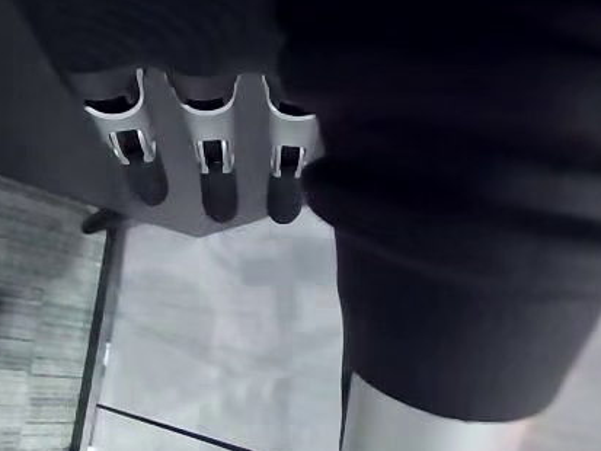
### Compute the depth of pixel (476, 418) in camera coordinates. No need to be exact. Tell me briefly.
7 centimeters or so.

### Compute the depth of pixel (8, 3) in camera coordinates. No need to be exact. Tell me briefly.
21 centimeters or so.

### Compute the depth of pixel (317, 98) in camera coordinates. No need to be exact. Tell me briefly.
7 centimeters or so.

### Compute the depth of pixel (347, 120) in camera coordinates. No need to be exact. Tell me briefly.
7 centimeters or so.

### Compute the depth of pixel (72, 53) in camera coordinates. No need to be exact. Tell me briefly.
8 centimeters or so.

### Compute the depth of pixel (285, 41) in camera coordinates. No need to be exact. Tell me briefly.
7 centimeters or so.

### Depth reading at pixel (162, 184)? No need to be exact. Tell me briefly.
Roughly 16 centimeters from the viewpoint.

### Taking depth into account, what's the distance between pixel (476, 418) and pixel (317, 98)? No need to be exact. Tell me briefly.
About 6 centimeters apart.

